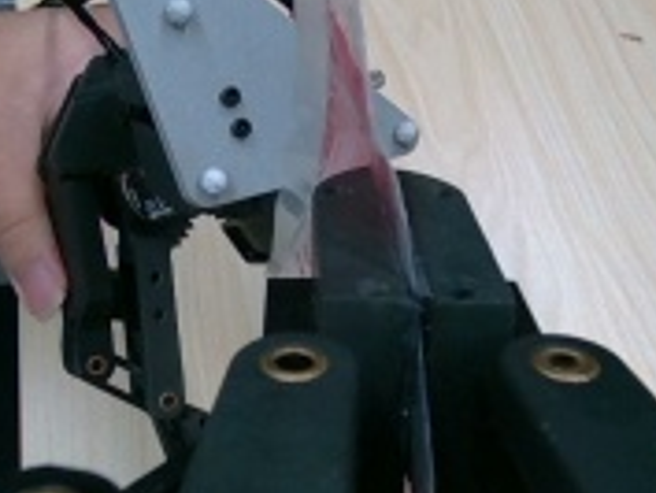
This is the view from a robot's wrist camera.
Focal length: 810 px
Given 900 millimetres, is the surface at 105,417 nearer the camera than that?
yep
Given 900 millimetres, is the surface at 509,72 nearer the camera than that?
yep
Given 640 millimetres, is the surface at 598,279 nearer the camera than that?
yep
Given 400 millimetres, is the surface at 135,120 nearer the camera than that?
yep
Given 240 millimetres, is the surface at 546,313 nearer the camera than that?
nope
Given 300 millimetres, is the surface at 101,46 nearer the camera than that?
yep
